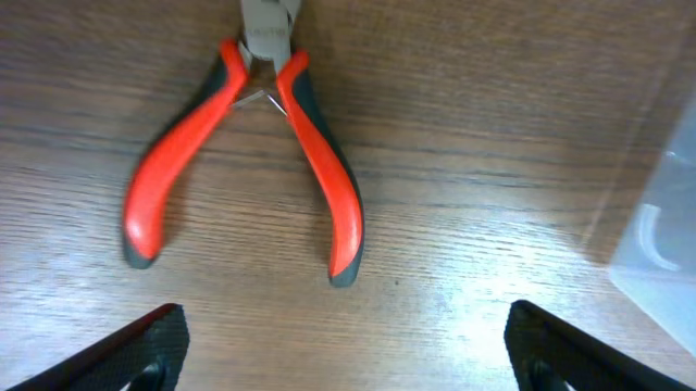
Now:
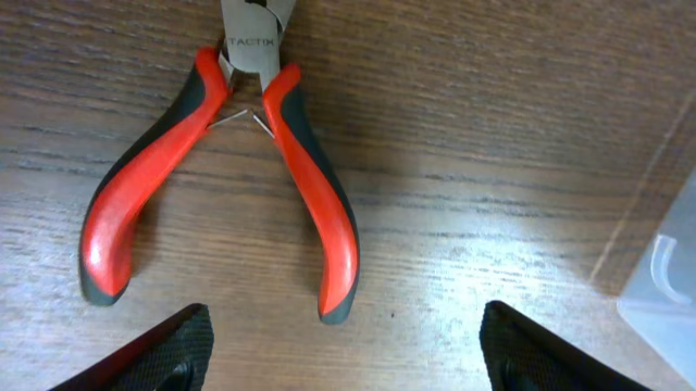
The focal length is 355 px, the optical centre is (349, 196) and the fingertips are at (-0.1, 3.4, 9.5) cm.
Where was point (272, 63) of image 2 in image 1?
[284, 51]
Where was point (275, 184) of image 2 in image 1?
[288, 160]
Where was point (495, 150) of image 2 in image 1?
[484, 125]
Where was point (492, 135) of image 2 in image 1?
[480, 111]
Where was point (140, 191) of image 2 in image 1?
[170, 169]
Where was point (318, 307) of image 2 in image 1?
[328, 276]
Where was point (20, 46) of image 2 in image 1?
[70, 42]
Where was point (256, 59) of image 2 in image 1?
[270, 48]
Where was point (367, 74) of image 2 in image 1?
[366, 59]
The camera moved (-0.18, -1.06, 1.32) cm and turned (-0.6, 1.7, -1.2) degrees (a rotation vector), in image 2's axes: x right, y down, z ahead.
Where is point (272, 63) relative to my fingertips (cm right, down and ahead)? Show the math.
In image 1: (284, 51)
Lens distortion: small
Corrected for the turn = (284, 51) rotated by (0.6, -1.7, 1.2) degrees = (276, 44)
Shift in y = 44 - 63 = -19 px
Pixels from centre = 44 - 196 = -152 px
Depth = (focal length · move down - pixels from centre · move ahead) / shift = (355 · (-1.06) - (-152) · 1.32) / (-19) = (-376.3 - (-200.64)) / (-19) = -175.66 / (-19) = 9.2 cm
Right of the camera = (x - centre x) · depth / focal length = (272 - 349) · 9.2 / 355 = -2.0 cm
Down from the camera = (y - centre y) · depth / focal length = (63 - 196) · 9.2 / 355 = -3.4 cm
From the fingertips = (right, down, depth) - fingertips = (-2.0, -3.4, 9.2) - (-0.1, 3.4, 9.5) = (-1.9, -6.8, -0.3) cm
If I closed now, would that point be between the fingertips? no
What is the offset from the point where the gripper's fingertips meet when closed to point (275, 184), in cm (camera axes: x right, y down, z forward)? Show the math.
In image 1: (288, 160)
Lens distortion: small
Corrected for the turn = (288, 160) rotated by (0.6, -1.7, 1.2) degrees = (278, 155)
Shift in y = 155 - 184 = -29 px
Pixels from centre = 155 - 196 = -41 px
Depth = (focal length · move down - pixels from centre · move ahead) / shift = (355 · (-1.06) - (-41) · 1.32) / (-29) = (-376.3 - (-54.12)) / (-29) = -322.18 / (-29) = 11.1 cm
Right of the camera = (x - centre x) · depth / focal length = (275 - 349) · 11.1 / 355 = -2.3 cm
Down from the camera = (y - centre y) · depth / focal length = (184 - 196) · 11.1 / 355 = -0.4 cm
From the fingertips = (right, down, depth) - fingertips = (-2.3, -0.4, 11.1) - (-0.1, 3.4, 9.5) = (-2.2, -3.8, 1.6) cm
If I closed now, would that point be between the fingertips? no
